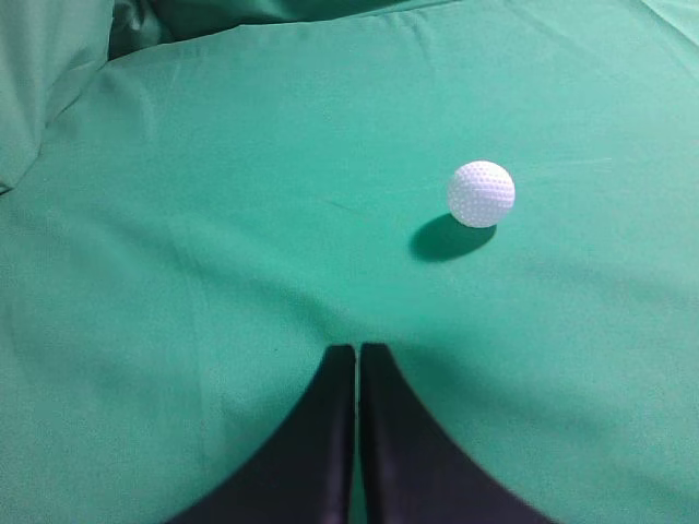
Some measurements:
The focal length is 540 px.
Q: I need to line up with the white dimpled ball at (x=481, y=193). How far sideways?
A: Right by 7.3 centimetres.
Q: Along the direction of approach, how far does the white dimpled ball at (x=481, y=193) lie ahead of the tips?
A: 20.2 centimetres.
